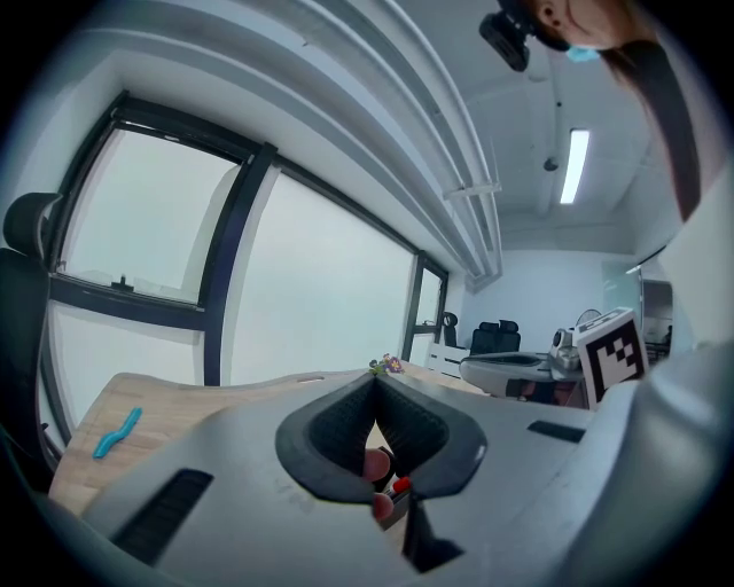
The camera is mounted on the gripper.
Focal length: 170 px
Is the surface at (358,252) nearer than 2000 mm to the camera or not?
Yes.
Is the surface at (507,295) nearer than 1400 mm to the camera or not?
No.
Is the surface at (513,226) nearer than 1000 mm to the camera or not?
No.
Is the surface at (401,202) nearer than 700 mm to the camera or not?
No.
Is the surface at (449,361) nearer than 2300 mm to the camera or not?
Yes.
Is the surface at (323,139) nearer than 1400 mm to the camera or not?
Yes.
